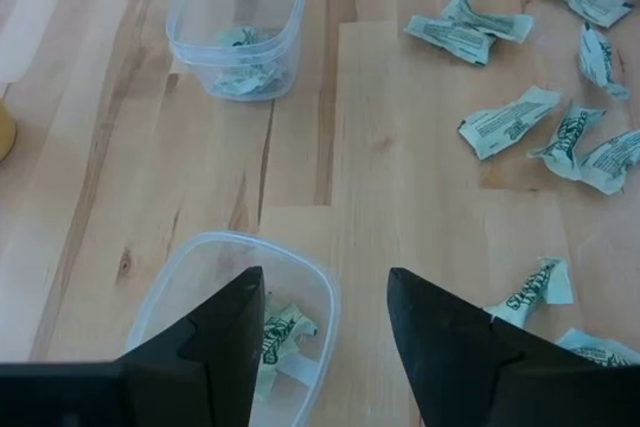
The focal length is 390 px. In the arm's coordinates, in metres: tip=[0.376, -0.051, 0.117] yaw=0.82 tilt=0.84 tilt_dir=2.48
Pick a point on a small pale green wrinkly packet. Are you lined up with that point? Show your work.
Small pale green wrinkly packet: pixel (509, 27)
Where the gripper would land if it went straight down: (333, 345)
Offset right in the image ≈ 0.130 m
Offset up in the image ≈ 0.201 m
Image right, in the arm's axes = (cos(yaw), sin(yaw)) = (cos(0.82), sin(0.82)) = (0.682, 0.731)
Image up, in the arm's axes = (-sin(yaw), cos(yaw)) = (-0.731, 0.682)
Move = offset right * image right + offset up * image up = 0.130 * (0.682, 0.731) + 0.201 * (-0.731, 0.682) = (-0.058, 0.232) m
New position = tip + move = (0.376, -0.051) + (-0.058, 0.232) = (0.318, 0.181) m
Distance to move = sqrt((-0.058)^2 + 0.232^2) = 0.239 m
Lined up (within 0.02 m)? 0.239 >= 0.02, so no
